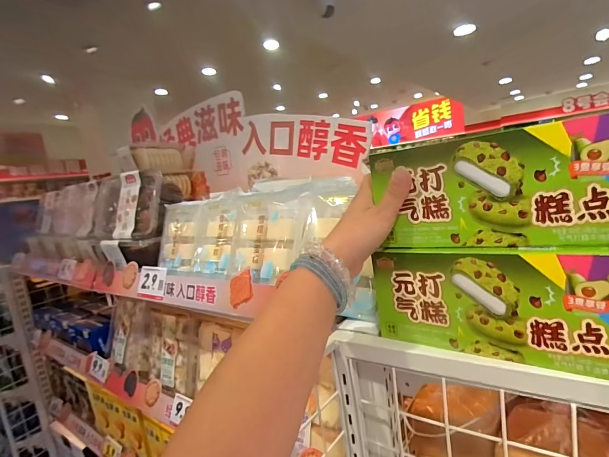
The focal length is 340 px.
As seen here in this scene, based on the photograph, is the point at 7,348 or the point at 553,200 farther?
the point at 7,348

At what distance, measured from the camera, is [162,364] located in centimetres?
80.6

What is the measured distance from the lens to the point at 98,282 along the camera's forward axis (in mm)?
771

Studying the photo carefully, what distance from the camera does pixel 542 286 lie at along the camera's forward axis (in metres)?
0.248

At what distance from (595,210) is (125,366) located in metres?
0.974

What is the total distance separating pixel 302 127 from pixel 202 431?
27.30 inches

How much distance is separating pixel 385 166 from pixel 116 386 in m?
0.880

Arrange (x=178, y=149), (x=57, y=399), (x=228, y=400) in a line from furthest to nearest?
(x=57, y=399) > (x=178, y=149) > (x=228, y=400)

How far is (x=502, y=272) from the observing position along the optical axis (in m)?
0.265

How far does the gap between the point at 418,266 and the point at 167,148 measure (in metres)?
0.874

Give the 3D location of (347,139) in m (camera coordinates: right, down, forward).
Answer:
(0.097, -0.197, 0.749)

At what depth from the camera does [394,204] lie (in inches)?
12.22

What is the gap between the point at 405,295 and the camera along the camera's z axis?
32.5cm

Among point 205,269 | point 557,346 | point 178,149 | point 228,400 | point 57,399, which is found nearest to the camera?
point 228,400

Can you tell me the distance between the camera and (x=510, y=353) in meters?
0.274

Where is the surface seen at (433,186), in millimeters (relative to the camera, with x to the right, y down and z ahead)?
(117, -38, 301)

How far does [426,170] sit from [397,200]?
0.121 feet

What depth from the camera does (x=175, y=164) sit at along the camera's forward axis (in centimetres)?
100.3

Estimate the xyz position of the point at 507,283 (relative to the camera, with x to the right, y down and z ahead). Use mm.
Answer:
(164, 44, 264)

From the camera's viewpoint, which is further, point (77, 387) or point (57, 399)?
point (57, 399)

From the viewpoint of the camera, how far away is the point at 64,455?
128.6cm

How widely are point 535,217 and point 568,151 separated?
53mm

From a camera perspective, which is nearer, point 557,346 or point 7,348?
point 557,346
